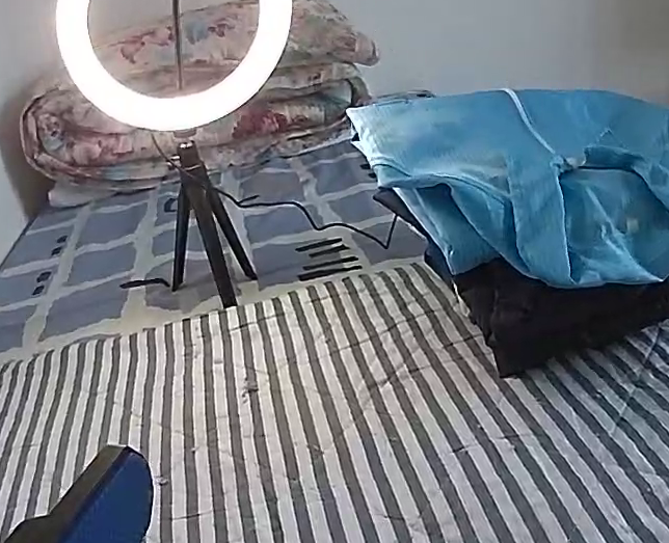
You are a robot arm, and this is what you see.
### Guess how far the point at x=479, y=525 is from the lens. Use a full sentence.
The depth of the point at x=479, y=525 is 421 mm.

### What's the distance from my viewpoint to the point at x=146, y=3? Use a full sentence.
From the look of it, the point at x=146, y=3 is 1613 mm from the camera.

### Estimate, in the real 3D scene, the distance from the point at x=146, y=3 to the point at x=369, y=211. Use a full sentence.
The point at x=369, y=211 lies at a distance from the point at x=146, y=3 of about 1056 mm.

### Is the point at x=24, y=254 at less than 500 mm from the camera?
no

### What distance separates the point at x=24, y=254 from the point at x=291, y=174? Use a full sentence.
The point at x=291, y=174 lies at a distance from the point at x=24, y=254 of about 545 mm.

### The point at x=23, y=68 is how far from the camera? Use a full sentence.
The depth of the point at x=23, y=68 is 1360 mm.

